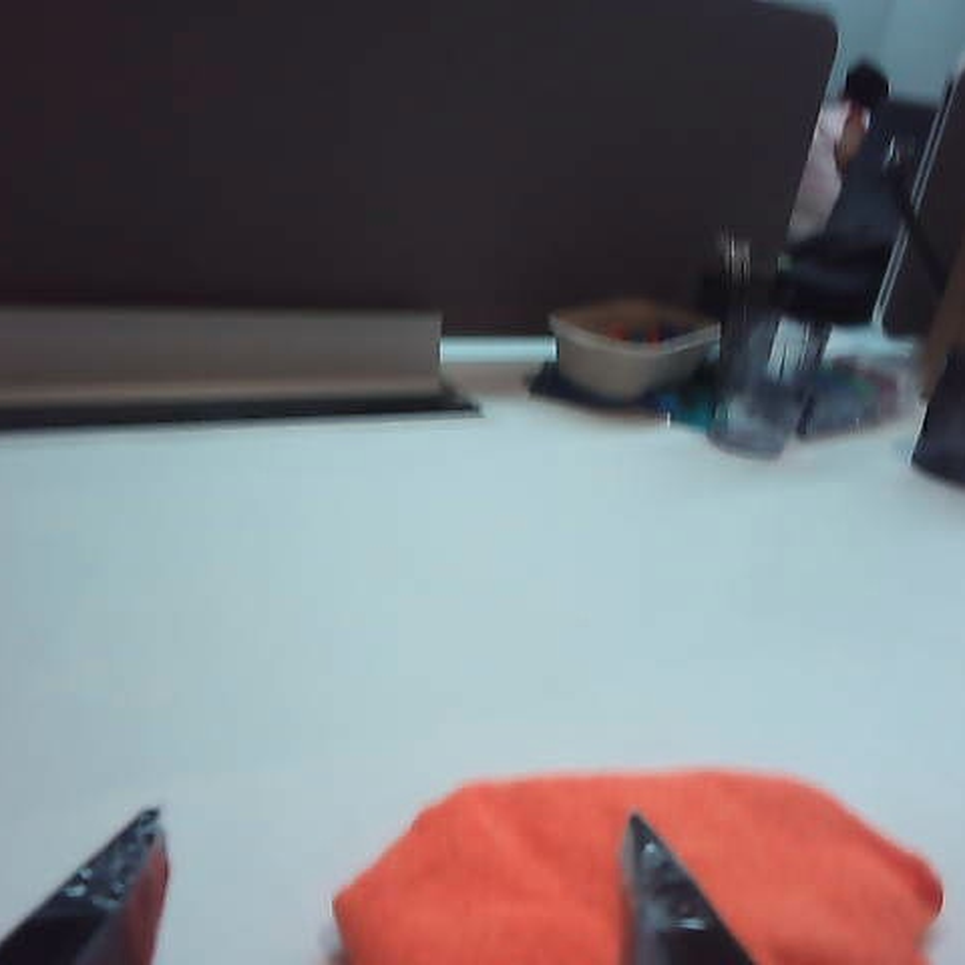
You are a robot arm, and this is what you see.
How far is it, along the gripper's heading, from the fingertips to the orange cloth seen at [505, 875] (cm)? 14 cm
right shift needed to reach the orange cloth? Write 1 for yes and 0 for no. 1
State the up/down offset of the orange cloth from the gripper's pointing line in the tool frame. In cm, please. down 18 cm
